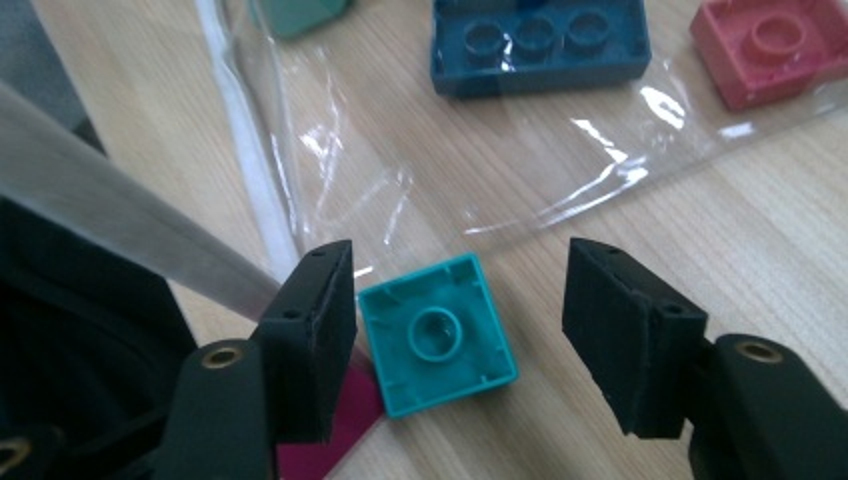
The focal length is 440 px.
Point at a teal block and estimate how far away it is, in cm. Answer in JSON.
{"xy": [441, 345], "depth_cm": 10.9}
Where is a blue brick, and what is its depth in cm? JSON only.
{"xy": [513, 45], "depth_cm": 13.6}
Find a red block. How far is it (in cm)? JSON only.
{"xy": [769, 43], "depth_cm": 12.3}
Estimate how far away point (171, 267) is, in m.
0.076
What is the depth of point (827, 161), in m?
0.121
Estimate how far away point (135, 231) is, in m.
0.067
